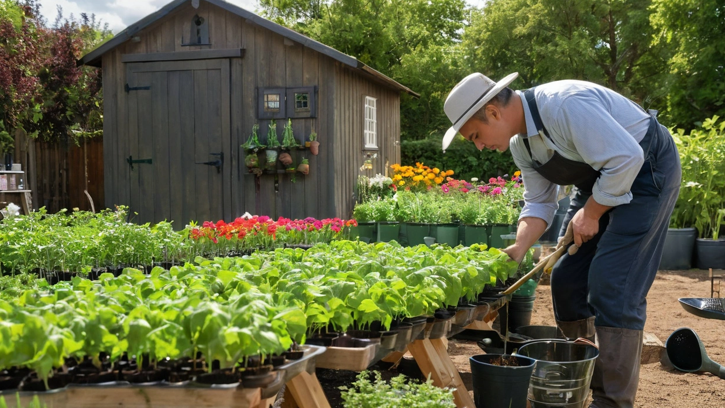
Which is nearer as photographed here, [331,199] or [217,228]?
[217,228]

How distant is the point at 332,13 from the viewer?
81.2ft

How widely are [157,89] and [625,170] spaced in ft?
26.4

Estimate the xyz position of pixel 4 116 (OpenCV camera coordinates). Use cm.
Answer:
(-624, -153, 1128)

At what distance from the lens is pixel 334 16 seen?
2397 cm

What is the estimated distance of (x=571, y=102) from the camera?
111 inches

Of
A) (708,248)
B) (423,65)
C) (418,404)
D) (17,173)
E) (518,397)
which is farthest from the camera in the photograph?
(423,65)

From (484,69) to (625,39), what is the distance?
440cm

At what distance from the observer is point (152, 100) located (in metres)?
9.47

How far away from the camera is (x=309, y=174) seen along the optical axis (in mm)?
9153

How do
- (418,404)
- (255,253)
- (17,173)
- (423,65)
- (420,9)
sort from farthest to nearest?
(420,9) > (423,65) > (17,173) > (255,253) > (418,404)

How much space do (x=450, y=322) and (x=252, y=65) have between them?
699 cm

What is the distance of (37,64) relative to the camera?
12853 mm

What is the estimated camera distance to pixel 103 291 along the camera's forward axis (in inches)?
88.8

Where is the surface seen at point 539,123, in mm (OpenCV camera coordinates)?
(829, -375, 3010)

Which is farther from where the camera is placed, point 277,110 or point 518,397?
point 277,110

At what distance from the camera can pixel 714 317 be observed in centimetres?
473

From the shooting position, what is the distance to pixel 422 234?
687cm

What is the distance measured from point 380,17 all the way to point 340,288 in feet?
77.5

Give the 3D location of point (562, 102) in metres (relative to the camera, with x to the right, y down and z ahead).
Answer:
(0.89, -0.45, 2.85)

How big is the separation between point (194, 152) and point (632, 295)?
24.8ft

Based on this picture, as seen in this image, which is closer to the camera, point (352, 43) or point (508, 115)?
point (508, 115)

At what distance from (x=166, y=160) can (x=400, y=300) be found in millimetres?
7782
